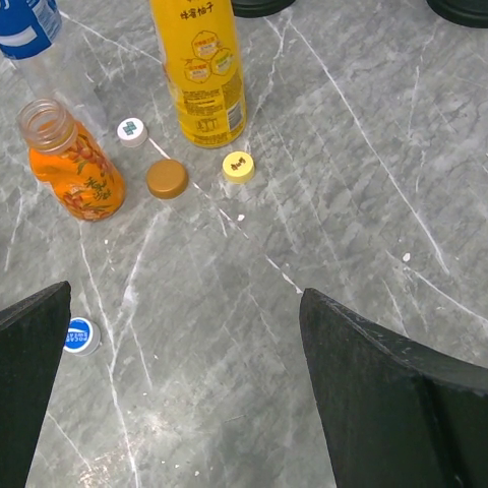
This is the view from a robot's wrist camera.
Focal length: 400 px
What's the lateral misalignment of the yellow bottle near (x=202, y=71) relative to the jaws? Tell me briefly.
Estimate: 0.4 centimetres to the right.

I want to know how far the yellow bottle near (x=202, y=71) is from the camera. Answer in a sentence.
It's about 31.7 centimetres away.

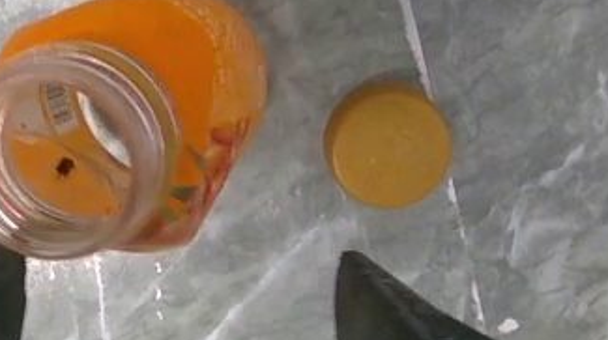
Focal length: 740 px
What's the lateral misalignment of the squat orange bottle near (x=199, y=73) relative to the jaws? Tell me briefly.
Estimate: 0.3 centimetres to the right.

I want to know how far the squat orange bottle near (x=199, y=73) is from the camera. Answer in a sentence.
It's about 15.2 centimetres away.

